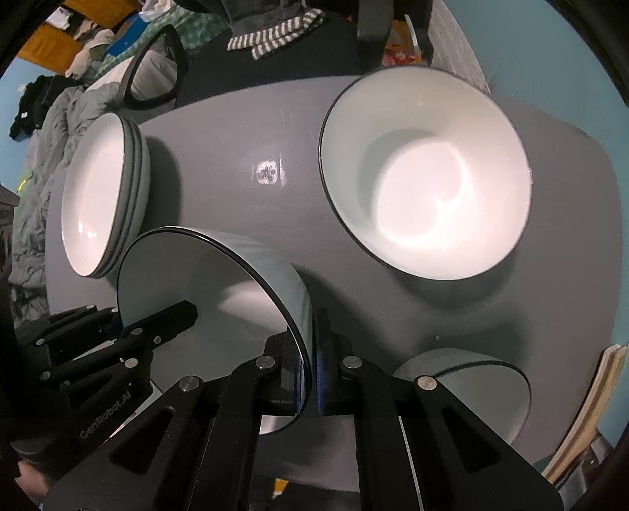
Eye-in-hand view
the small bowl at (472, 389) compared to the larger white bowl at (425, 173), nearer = small bowl
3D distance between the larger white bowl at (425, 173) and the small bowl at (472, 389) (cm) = 13.0
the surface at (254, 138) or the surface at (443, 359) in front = surface at (443, 359)
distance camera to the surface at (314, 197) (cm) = 16.2
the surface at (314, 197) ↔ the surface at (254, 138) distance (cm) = 7.0
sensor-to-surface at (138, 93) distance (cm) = 63.3
